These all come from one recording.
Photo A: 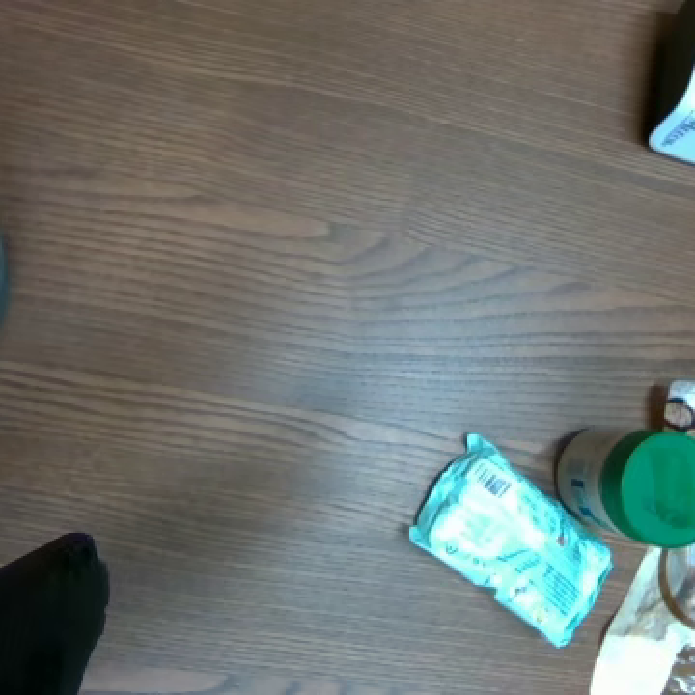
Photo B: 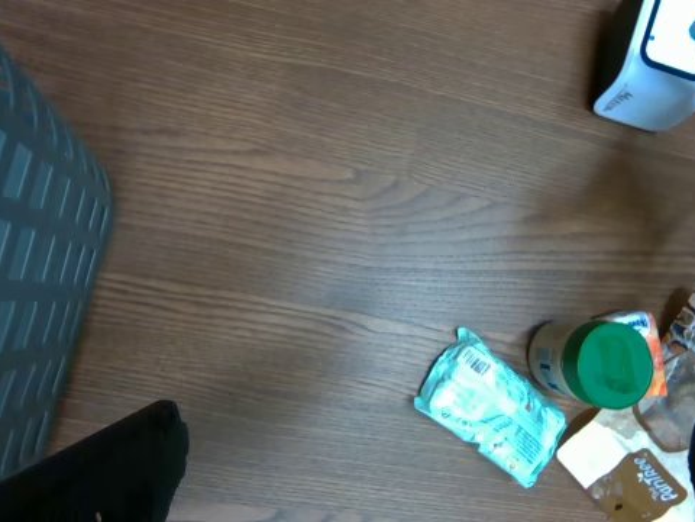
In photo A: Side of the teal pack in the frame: right.
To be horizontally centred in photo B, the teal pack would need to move left.
